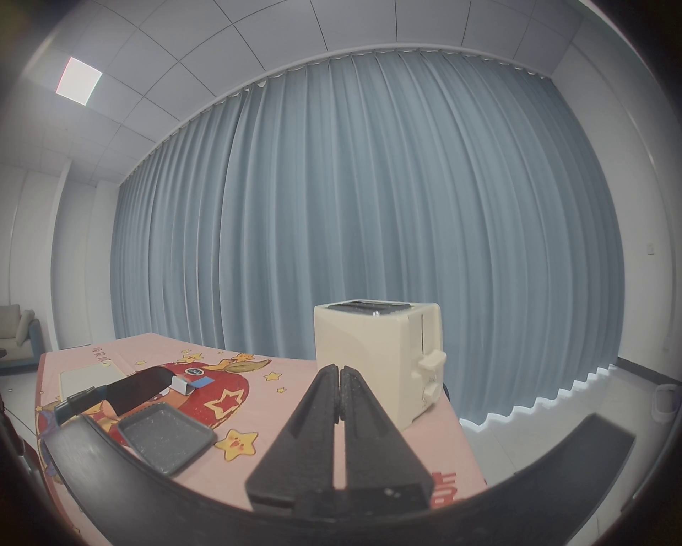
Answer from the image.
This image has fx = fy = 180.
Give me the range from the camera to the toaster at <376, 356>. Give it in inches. 8.7 inches.
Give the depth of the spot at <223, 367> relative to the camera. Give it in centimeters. 39.6 centimeters.
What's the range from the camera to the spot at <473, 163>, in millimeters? 780 millimeters.
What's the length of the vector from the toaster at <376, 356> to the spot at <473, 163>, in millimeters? 1126 millimeters.
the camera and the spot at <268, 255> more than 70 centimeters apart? Yes.
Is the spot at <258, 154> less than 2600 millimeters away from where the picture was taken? Yes.
